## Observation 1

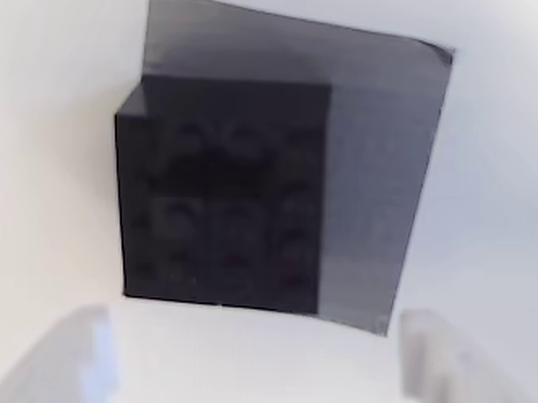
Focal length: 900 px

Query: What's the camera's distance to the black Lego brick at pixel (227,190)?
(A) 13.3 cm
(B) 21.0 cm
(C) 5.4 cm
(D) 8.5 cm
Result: (A)
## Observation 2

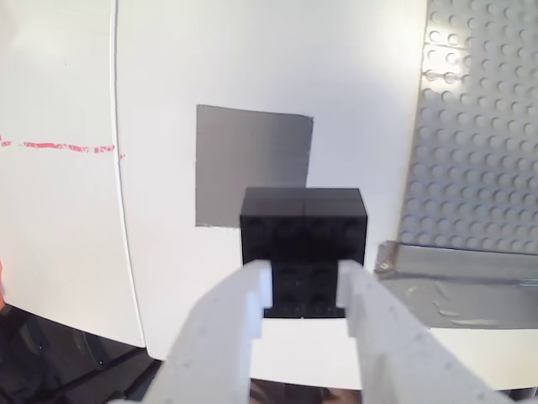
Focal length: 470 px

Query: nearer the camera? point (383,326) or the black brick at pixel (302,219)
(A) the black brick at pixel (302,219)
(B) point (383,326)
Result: (B)
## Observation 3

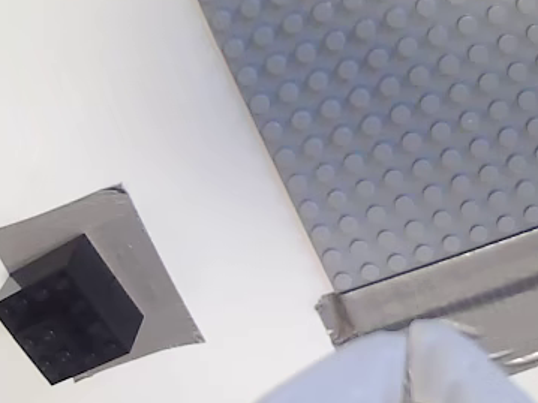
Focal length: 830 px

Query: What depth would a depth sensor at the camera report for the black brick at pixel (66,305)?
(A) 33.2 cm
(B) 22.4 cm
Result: (B)
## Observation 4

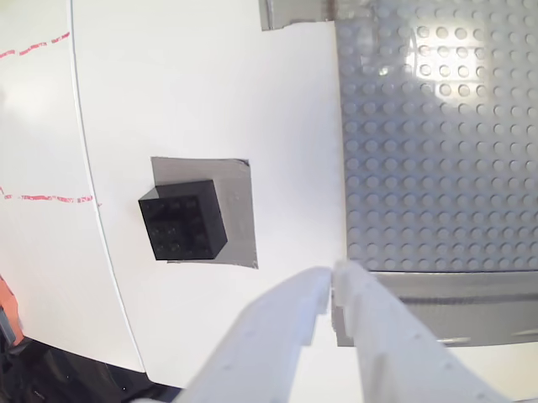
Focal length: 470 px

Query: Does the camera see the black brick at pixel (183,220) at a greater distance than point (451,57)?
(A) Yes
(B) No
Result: (A)
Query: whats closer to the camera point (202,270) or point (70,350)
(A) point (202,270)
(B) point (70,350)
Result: (A)
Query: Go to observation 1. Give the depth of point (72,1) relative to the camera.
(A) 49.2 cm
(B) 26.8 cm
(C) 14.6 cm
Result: (C)
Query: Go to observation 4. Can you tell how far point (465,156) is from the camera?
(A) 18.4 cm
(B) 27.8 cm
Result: (A)
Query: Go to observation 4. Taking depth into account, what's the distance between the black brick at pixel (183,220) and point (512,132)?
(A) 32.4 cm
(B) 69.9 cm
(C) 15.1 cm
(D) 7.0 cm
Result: (C)
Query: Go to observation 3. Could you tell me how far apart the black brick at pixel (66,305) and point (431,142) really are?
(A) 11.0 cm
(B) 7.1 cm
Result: (A)
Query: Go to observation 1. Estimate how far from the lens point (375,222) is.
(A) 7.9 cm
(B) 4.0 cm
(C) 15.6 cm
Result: (C)
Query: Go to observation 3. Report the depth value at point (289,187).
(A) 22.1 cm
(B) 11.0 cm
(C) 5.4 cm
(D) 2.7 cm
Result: (A)
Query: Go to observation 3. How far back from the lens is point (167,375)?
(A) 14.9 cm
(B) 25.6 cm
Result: (B)
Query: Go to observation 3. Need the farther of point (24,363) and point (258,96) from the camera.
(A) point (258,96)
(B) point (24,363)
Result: (B)
